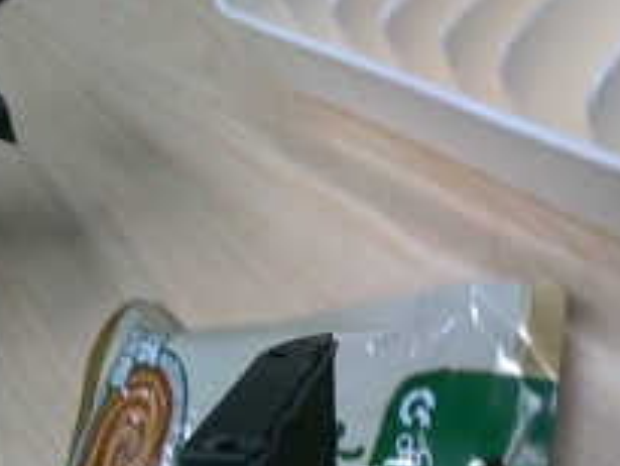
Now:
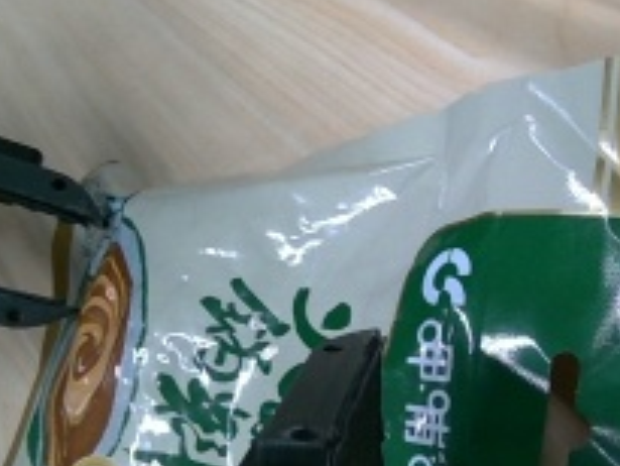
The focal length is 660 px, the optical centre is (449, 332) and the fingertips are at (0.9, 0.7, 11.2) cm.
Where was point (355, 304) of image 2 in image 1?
[348, 422]
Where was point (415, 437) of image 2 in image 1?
out of view
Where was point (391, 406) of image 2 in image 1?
out of view
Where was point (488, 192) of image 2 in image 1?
[446, 354]
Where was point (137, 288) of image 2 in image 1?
[178, 403]
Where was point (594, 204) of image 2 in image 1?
[514, 368]
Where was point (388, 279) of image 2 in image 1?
[373, 406]
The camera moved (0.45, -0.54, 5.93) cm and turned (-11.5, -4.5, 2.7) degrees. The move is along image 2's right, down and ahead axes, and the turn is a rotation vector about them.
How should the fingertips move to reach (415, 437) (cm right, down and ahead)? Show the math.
In image 1: out of view, so can't triangulate
Estimated depth ≈ 12.0 cm
Right of the camera = (x − centre x) × depth / focal length = (415 − 449) × 12.0 / 660 = -0.6 cm
Down from the camera = (y − centre y) × depth / focal length = (437 − 332) × 12.0 / 660 = 1.9 cm
From the fingertips = (right, down, depth) − fingertips = (-0.6, 1.9, 12.0) − (0.9, 0.7, 11.2) = (-1.5, 1.2, 0.8) cm
Between the fingers? maybe
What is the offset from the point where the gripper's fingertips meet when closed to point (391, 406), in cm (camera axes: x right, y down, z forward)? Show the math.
In image 1: out of view, so can't triangulate
Estimated depth ≈ 11.5 cm
Right of the camera = (x − centre x) × depth / focal length = (391 − 449) × 11.5 / 660 = -1.0 cm
Down from the camera = (y − centre y) × depth / focal length = (406 − 332) × 11.5 / 660 = 1.3 cm
From the fingertips = (right, down, depth) − fingertips = (-1.0, 1.3, 11.5) − (0.9, 0.7, 11.2) = (-1.9, 0.6, 0.3) cm
Between the fingers? yes
